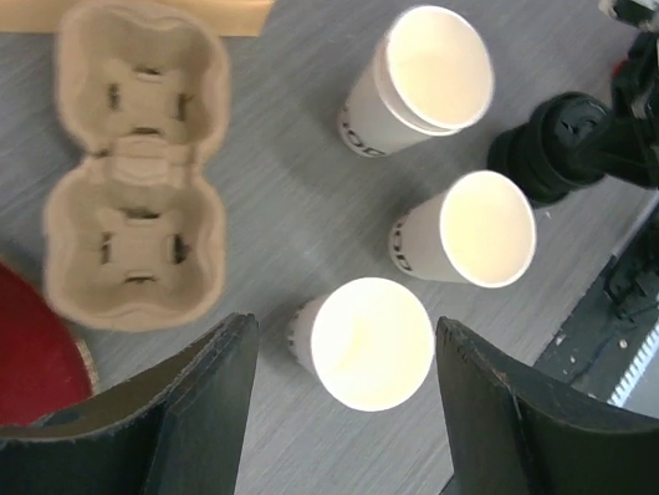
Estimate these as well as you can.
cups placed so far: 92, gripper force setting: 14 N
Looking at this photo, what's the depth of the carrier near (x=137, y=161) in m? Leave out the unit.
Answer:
0.314
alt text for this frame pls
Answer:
Wrist view of a gray tabletop with white paper cups and a brown pulp cup carrier.
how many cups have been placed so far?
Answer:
92 cups have been placed so far.
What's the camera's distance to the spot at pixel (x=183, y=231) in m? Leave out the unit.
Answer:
0.350
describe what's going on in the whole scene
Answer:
A gripper with two dark fingers is held over a gray surface, with an open white paper cup between its fingertips. More white cups stand nearby, one spot holding a nested stack, and a brown molded carrier with two empty slots sits on the left. Part of a red object shows at the left edge and some black hardware is at the right.
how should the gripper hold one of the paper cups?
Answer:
Squeeze it gently by the sides, since the thin paper wall can crush easily.
